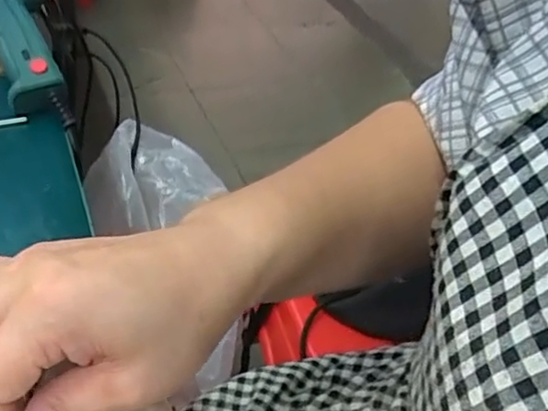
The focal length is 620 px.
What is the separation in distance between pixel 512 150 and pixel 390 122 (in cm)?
16.2

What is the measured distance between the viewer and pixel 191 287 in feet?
0.740

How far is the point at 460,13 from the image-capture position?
307 millimetres

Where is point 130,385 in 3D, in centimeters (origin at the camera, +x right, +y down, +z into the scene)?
(-5.2, 6.5, 21.5)

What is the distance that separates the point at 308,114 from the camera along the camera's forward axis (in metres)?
2.132

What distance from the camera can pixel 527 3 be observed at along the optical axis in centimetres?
28.7

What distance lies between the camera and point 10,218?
13.70 inches

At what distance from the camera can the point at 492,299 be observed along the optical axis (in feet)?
0.704

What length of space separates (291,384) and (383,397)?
89 mm

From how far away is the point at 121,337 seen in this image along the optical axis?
0.207 metres

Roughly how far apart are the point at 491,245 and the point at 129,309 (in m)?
0.121

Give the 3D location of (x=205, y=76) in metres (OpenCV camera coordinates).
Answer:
(-0.239, -0.420, 2.121)

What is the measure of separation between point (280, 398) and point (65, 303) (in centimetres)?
24.1

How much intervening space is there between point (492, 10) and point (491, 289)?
0.419ft

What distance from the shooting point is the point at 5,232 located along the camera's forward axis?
0.338 metres

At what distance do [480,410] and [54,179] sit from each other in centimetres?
27.7

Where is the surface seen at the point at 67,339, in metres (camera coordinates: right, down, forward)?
(-0.070, 0.046, 0.200)

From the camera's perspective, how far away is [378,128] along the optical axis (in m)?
0.384
